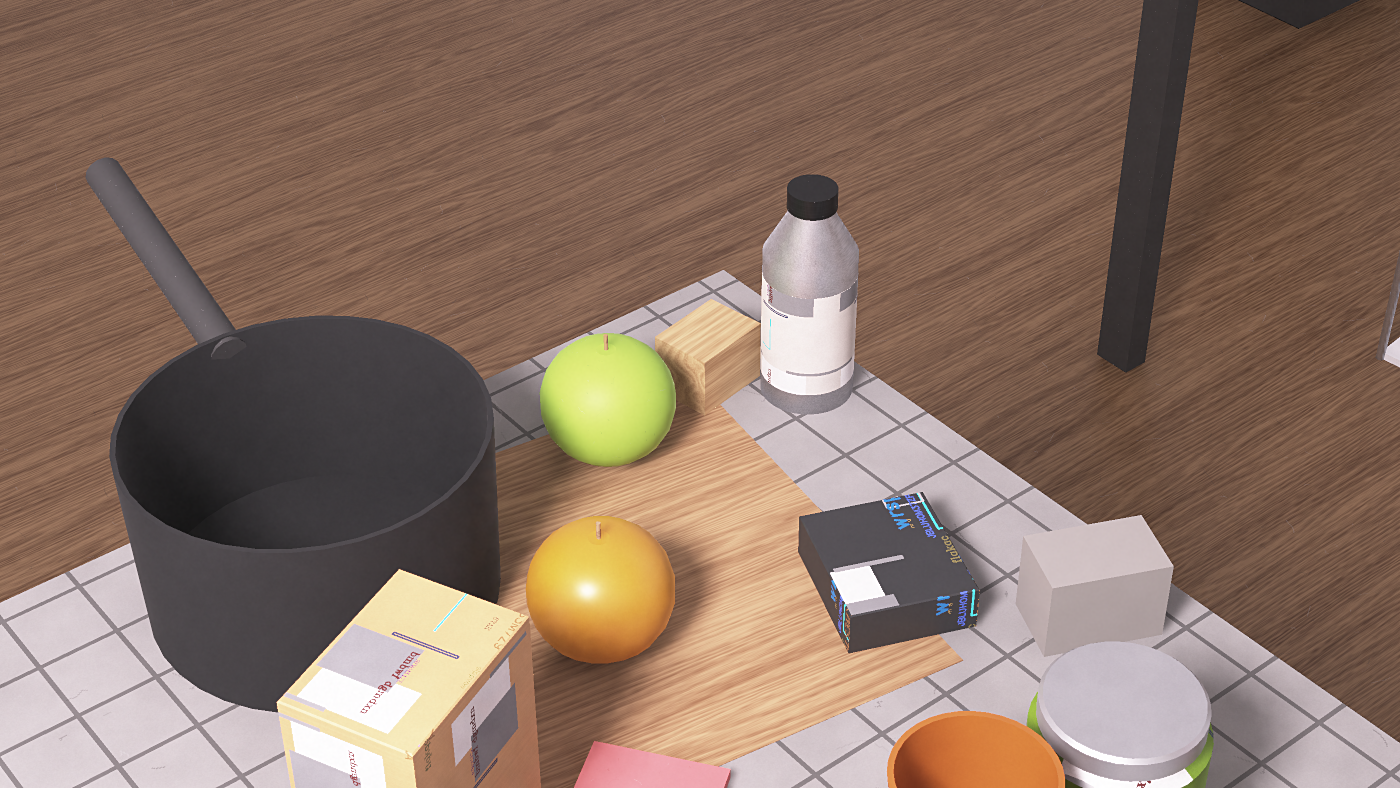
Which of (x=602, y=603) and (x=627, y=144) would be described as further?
(x=627, y=144)

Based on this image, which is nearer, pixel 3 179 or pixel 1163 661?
pixel 1163 661

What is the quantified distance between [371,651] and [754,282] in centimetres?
186.3

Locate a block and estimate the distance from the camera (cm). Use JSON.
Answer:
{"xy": [710, 355], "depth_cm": 134.6}

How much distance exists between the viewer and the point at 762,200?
296.9 centimetres

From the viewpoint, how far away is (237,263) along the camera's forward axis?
2.856 m

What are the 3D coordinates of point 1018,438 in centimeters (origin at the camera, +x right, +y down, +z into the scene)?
(36.7, 5.1, 256.8)

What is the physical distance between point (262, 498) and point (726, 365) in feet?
0.947

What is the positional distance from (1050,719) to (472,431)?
0.378 metres

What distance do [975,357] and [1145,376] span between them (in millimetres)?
203

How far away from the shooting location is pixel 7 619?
1.225m

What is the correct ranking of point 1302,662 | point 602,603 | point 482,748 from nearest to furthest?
1. point 482,748
2. point 602,603
3. point 1302,662

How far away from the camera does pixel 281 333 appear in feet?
4.106

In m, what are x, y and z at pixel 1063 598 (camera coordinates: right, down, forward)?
(0.191, 0.108, 1.175)

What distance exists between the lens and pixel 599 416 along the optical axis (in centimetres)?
127.9

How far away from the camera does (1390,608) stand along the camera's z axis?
2.341m

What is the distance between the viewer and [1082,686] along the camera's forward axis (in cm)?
104.4

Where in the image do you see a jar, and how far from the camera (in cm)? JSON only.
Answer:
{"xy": [1124, 718], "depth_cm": 102.8}

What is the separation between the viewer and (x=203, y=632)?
3.760 ft
